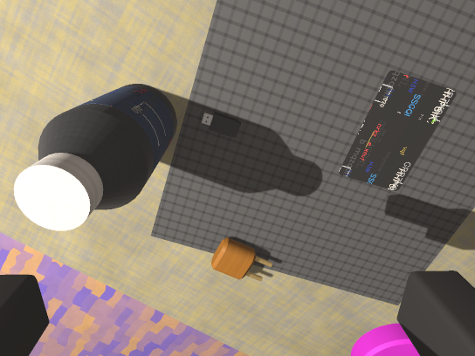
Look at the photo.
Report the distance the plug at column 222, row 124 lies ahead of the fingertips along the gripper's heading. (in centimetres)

16.1 centimeters

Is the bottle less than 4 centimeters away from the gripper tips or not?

no

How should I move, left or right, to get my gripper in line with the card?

right

